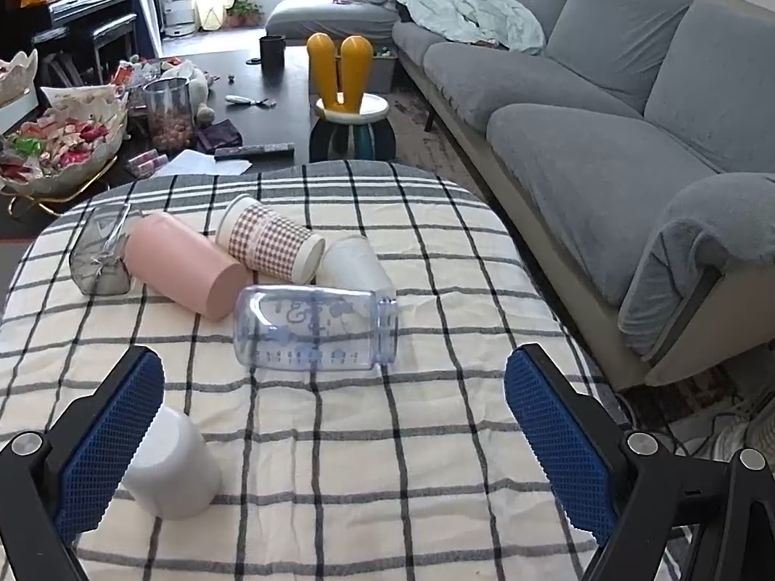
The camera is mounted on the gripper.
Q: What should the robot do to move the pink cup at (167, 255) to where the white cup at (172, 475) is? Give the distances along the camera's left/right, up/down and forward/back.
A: 5.6 cm to the right, then 12.0 cm down, then 16.7 cm back
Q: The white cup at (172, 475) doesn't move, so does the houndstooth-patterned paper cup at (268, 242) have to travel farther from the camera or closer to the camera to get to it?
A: Closer
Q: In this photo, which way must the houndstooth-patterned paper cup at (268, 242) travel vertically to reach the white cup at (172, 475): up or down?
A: Down
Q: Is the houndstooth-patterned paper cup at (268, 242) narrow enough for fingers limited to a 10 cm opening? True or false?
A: True
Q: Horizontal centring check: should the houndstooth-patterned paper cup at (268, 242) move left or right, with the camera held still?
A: Right
